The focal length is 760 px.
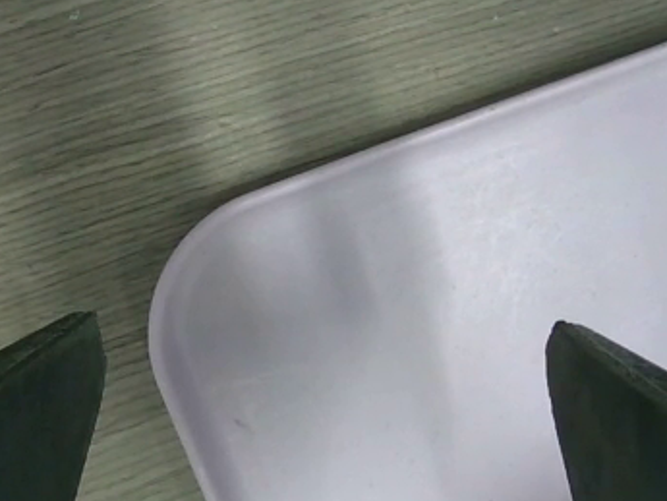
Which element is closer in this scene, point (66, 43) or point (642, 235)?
point (66, 43)

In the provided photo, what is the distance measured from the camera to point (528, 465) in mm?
220

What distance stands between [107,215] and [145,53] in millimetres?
39

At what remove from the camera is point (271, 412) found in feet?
0.646

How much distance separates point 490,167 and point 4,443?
13.9 centimetres

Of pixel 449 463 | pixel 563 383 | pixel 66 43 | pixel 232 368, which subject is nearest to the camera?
pixel 563 383

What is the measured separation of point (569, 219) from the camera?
0.688 ft

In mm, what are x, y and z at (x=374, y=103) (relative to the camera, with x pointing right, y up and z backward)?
(10, 37, -191)

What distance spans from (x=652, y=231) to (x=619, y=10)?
6.3 cm

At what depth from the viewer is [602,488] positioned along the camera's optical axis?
0.119 metres

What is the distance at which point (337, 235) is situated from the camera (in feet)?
0.631

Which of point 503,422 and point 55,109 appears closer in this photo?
point 55,109

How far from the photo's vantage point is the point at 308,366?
0.197 meters

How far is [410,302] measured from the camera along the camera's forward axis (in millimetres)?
202

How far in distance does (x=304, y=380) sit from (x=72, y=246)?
0.067 meters

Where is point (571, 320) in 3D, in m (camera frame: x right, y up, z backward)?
(0.068, -0.020, -0.215)

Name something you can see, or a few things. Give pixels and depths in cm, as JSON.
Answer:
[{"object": "lavender tray", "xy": [530, 262], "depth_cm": 20.9}]

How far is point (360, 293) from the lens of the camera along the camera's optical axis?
197 mm
